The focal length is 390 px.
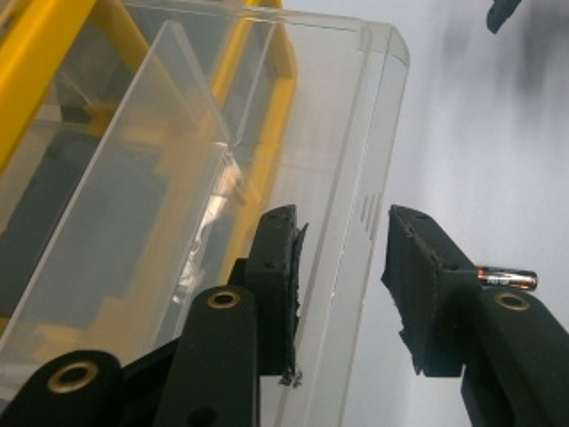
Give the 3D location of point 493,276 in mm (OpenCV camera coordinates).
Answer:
(148, 45, 263)

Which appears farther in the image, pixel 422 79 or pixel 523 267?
pixel 422 79

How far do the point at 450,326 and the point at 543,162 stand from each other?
28.6 centimetres

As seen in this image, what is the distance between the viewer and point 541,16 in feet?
1.129

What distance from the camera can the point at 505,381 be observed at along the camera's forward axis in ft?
0.175

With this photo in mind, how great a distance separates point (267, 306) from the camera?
0.250 feet

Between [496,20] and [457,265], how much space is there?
0.963 feet

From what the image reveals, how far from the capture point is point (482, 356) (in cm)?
6.2

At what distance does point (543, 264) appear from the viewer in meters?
0.264

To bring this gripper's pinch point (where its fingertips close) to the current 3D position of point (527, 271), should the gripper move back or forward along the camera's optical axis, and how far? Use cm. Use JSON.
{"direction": "forward", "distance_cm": 15.1}

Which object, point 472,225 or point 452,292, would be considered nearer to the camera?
point 452,292

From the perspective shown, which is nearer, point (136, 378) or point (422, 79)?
point (136, 378)

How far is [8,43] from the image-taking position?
0.353 ft

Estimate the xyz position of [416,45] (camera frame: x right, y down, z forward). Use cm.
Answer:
(12.5, -15.8, 35.4)

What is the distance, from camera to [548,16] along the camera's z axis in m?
0.343

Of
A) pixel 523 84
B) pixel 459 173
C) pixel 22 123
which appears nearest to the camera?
pixel 22 123

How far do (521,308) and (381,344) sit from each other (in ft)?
0.698

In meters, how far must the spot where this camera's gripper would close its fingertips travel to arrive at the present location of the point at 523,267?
0.219

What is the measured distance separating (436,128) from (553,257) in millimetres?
133

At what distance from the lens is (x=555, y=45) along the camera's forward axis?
33.0 cm

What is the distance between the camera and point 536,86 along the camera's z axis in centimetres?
31.8

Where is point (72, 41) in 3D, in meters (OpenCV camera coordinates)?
(-0.064, -0.052, 0.121)

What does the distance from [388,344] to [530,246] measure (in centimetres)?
12.7

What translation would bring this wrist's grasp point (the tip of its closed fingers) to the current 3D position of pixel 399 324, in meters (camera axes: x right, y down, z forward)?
(0.063, 0.070, 0.152)

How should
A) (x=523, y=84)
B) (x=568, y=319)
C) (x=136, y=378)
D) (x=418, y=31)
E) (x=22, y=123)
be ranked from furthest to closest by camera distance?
(x=418, y=31)
(x=523, y=84)
(x=568, y=319)
(x=22, y=123)
(x=136, y=378)

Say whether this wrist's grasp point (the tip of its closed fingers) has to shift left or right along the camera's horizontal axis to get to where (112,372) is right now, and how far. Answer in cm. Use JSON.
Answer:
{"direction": "left", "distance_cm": 4.2}

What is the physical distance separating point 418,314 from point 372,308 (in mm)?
202
